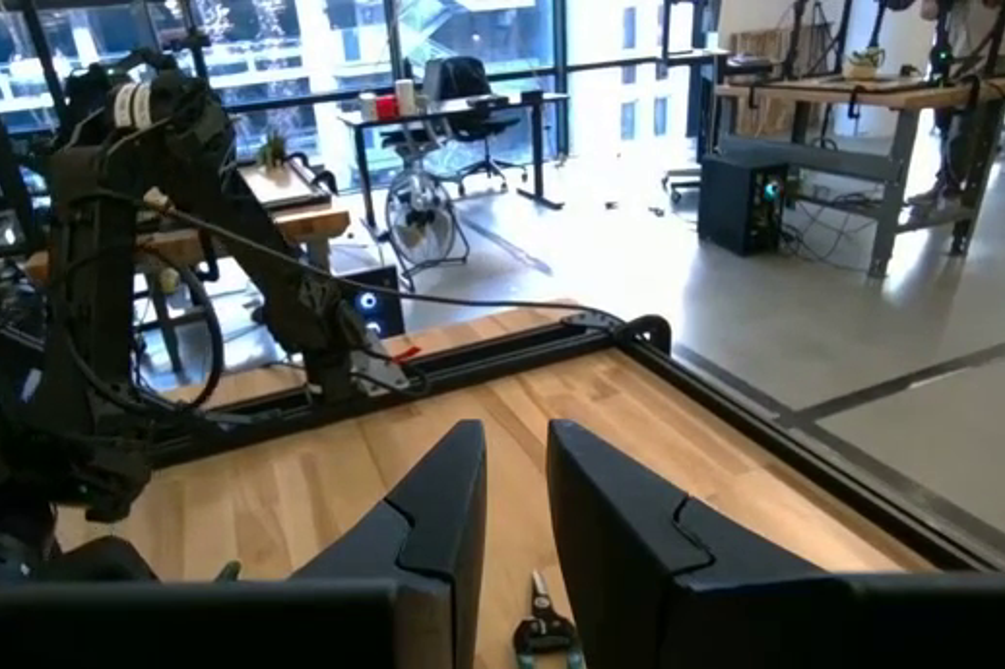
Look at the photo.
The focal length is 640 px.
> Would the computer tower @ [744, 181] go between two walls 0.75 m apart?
Yes.
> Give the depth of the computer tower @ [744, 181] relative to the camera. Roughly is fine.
3.3 m.
